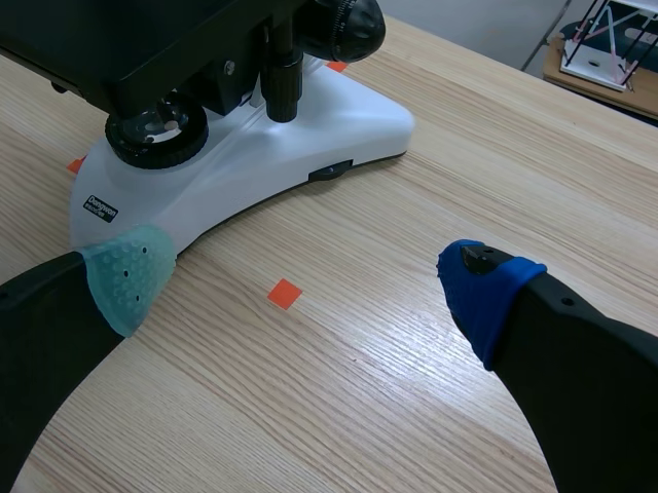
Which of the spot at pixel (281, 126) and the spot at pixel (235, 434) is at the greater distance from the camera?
the spot at pixel (281, 126)
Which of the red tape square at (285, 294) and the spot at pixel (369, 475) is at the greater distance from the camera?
the red tape square at (285, 294)
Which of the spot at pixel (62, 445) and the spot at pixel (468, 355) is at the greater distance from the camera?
the spot at pixel (468, 355)
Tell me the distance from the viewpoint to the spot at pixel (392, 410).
around 26.9 cm
